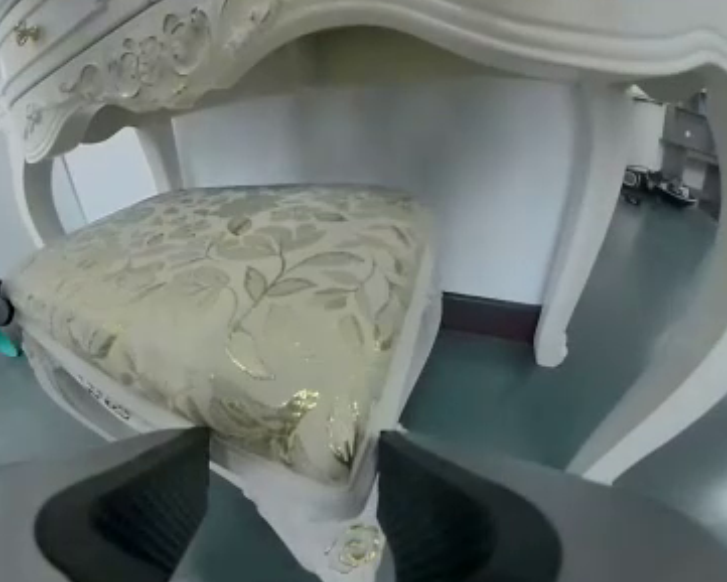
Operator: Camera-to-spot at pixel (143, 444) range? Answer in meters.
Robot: ~0.063 meters
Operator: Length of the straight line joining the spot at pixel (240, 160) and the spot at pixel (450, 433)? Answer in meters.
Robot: ~0.733 meters
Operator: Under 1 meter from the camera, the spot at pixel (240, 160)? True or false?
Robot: true
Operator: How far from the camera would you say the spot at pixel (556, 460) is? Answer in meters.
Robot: ~0.485 meters
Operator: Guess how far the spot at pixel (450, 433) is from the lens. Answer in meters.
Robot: ~0.547 meters
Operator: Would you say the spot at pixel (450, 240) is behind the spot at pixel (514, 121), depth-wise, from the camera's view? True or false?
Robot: true
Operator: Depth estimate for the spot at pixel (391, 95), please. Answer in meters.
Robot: ~0.493 meters
